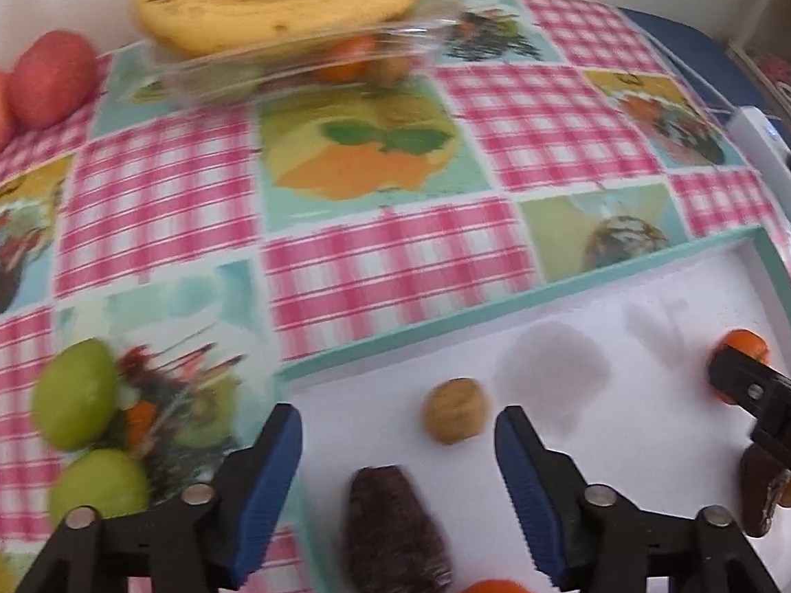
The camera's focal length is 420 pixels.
Prompt: is the walnut located at x=455, y=409 thinner than 10 millimeters across
a: Yes
b: No
Response: b

Prompt: what depth is the walnut located at x=455, y=409 at
a: 148 millimeters
b: 68 millimeters
c: 31 millimeters
Response: a

Prompt: Along the viewing direction, how far away is the checked tablecloth located at x=167, y=202?
a: 194 millimeters
b: 404 millimeters
Response: a

